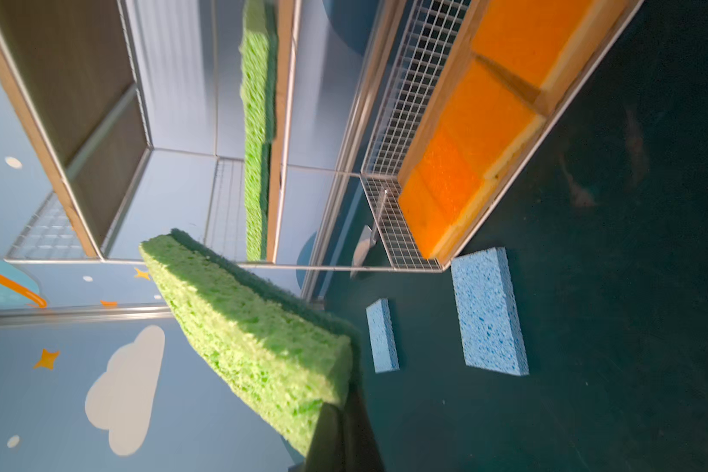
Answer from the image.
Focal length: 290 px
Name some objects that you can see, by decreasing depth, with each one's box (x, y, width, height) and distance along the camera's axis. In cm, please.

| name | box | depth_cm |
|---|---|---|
| blue sponge | [366, 299, 33, 74] | 55.9 |
| blue sponge | [451, 248, 78, 128] | 31.5 |
| orange sponge | [399, 61, 144, 198] | 30.2 |
| orange sponge | [472, 0, 155, 90] | 24.2 |

